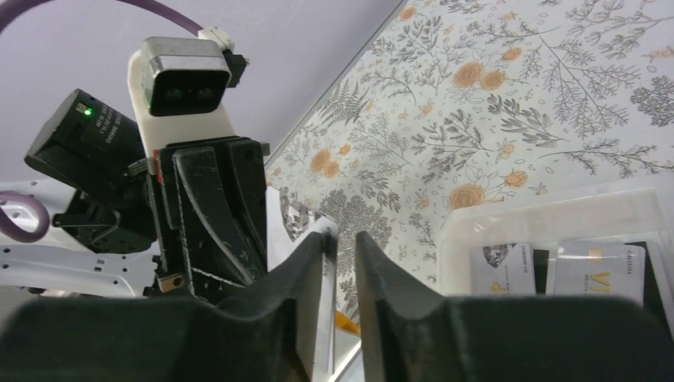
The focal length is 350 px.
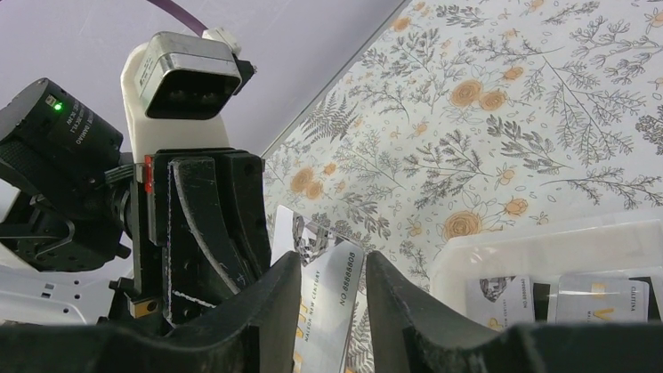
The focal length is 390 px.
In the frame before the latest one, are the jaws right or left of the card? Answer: left
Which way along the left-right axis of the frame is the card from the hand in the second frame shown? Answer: right
